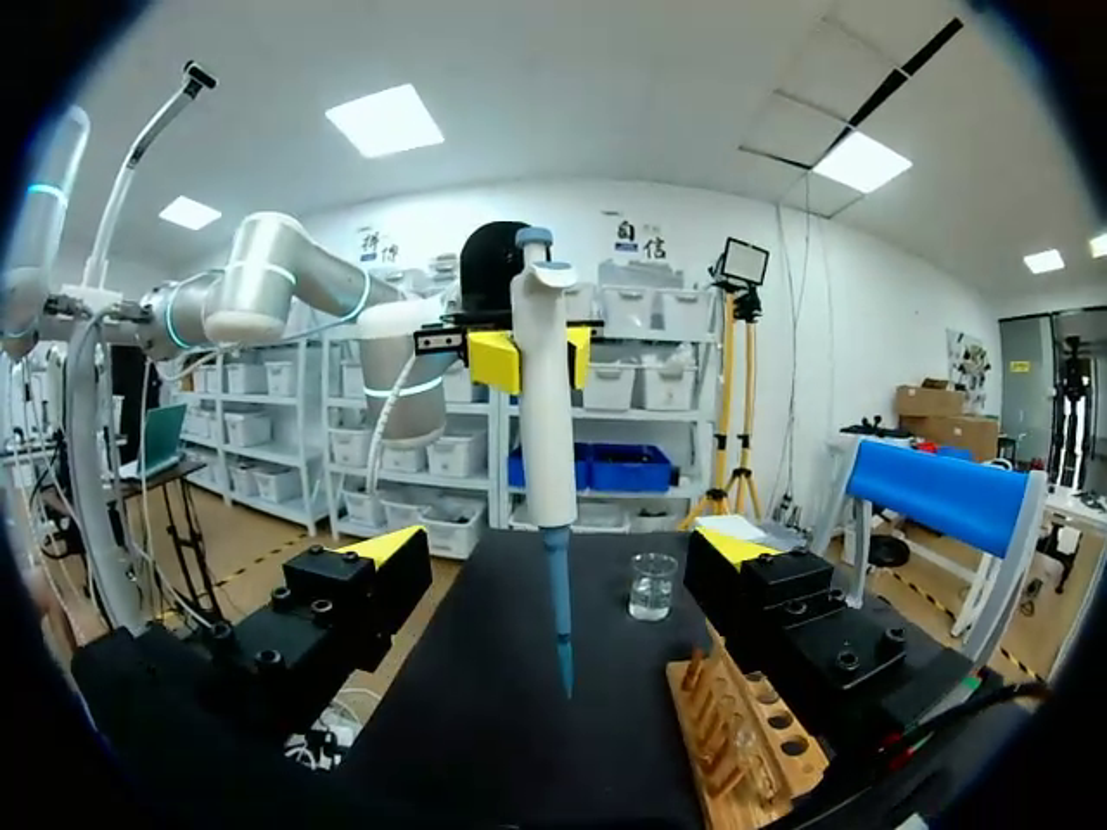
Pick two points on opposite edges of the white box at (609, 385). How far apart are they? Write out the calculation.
Actual span ~ 22.6 cm
Endpoints: (608, 408), (610, 363)
Apparent span = sqrt((610 - 608)**2 + (408 - 363)**2) = 45 px
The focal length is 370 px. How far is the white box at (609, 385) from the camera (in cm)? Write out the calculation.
Distance from the camera = focal length * actual span / apparent span = 370 * 22.6 / 45 = 185.8 cm
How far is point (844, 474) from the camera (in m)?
0.35
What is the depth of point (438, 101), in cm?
142.0
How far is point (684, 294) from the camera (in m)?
1.82
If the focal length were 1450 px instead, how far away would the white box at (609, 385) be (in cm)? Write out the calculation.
Distance from the camera = focal length * actual span / apparent span = 1450 * 22.6 / 45 = 728.2 cm
